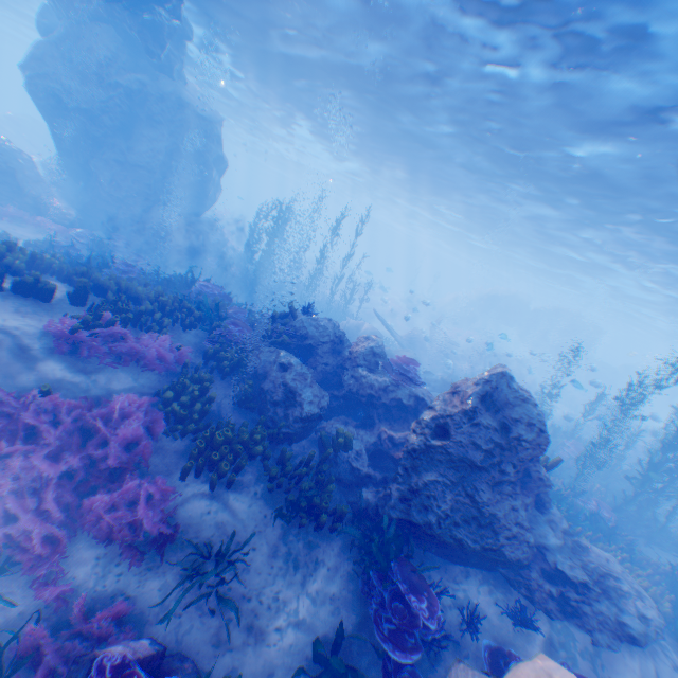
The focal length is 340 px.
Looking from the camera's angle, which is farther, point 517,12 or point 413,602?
point 517,12

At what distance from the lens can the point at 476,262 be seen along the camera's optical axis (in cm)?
6150

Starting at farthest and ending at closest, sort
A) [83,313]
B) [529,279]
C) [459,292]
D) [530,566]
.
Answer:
[529,279] → [459,292] → [83,313] → [530,566]

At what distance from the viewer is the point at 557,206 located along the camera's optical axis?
1970cm

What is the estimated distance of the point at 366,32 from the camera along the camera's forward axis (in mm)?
12180

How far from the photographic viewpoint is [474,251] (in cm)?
5050

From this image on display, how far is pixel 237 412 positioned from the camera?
860 centimetres

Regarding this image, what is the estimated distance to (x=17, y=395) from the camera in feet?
20.0

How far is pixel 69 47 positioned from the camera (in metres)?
17.2

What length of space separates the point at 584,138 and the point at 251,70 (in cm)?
1867

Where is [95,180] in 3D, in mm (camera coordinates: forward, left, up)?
(19969, 14321, 9329)

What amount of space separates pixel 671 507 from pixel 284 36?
24477mm

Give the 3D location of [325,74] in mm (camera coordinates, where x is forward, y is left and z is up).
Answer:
(16750, 654, 13060)

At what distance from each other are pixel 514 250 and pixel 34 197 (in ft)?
132

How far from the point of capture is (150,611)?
529cm

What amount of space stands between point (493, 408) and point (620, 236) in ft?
66.3

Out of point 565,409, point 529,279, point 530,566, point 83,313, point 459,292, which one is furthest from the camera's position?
point 529,279

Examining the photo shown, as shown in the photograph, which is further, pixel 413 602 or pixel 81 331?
pixel 81 331

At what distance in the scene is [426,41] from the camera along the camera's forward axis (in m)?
11.3

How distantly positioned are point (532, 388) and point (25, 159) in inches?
1473

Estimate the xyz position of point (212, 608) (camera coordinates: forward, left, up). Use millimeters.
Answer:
(5305, 1981, -4219)

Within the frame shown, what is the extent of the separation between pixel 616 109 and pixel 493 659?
1460 centimetres

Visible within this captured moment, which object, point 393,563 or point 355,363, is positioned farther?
point 355,363
